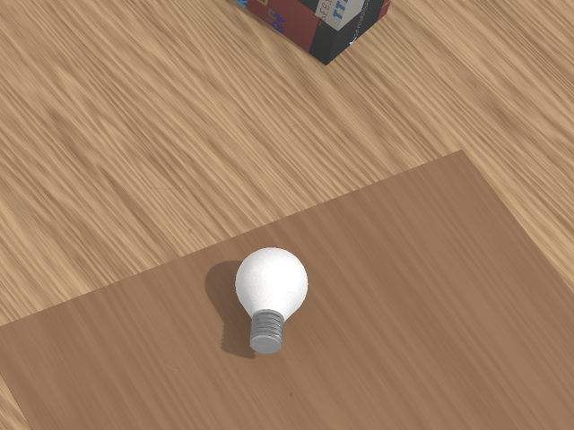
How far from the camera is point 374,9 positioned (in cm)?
83.0

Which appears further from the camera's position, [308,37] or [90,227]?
[308,37]

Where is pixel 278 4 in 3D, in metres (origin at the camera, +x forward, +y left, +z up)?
(0.818, 0.004, 0.105)

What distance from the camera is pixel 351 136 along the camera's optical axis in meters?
0.798

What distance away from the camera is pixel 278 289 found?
70.1 cm

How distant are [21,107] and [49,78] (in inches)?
0.92

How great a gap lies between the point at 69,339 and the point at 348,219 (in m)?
0.148

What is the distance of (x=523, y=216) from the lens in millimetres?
790

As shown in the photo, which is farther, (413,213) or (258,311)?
(413,213)

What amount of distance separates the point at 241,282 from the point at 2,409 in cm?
11.5

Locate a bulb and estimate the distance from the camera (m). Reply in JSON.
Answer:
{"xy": [270, 294], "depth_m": 0.701}

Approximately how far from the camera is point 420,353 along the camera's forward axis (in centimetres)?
73.0

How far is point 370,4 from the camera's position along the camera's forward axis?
819mm

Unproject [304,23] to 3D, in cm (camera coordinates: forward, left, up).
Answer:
(81.4, -0.9, 9.5)

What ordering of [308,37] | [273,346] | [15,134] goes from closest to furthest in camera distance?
1. [273,346]
2. [15,134]
3. [308,37]

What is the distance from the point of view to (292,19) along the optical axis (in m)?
0.817

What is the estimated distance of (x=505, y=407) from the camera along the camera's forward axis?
72.2 cm
